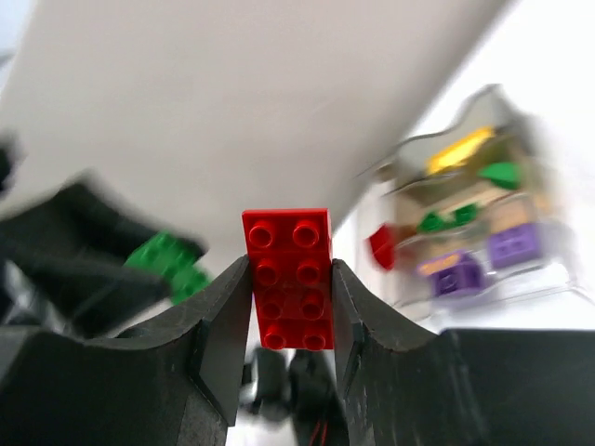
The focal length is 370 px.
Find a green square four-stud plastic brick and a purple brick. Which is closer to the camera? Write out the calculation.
Green square four-stud plastic brick: pixel (162, 255), depth ≈ 22.5 cm
Purple brick: pixel (515, 245), depth ≈ 37.0 cm
Comparison: 22.5 < 37.0
Answer: green square four-stud plastic brick
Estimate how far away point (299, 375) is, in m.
0.493
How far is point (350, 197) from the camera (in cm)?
71.1
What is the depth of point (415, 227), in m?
0.474
